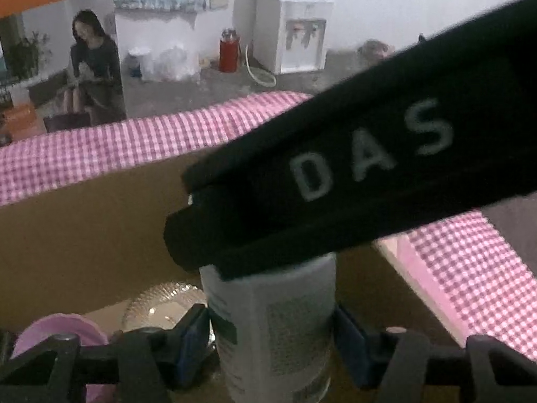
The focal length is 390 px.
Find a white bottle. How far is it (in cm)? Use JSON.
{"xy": [274, 336], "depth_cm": 11.6}
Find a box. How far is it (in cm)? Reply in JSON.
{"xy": [4, 240], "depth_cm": 20.1}
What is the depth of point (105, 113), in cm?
104.6
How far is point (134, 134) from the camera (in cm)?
40.0
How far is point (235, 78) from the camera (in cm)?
159.0
